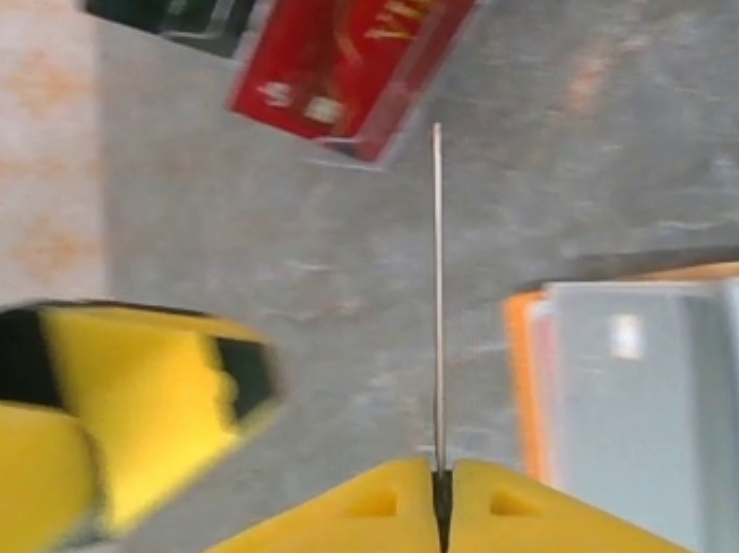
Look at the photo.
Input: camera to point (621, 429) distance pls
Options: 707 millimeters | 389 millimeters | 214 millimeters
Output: 214 millimeters
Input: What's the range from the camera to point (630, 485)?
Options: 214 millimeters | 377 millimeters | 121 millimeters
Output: 214 millimeters
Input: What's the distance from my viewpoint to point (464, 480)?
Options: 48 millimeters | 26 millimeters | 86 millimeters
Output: 86 millimeters
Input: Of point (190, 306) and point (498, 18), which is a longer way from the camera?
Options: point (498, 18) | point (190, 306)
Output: point (190, 306)
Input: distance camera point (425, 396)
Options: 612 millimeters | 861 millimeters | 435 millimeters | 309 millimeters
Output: 309 millimeters
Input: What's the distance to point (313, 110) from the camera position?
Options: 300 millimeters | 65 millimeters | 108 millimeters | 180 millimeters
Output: 300 millimeters
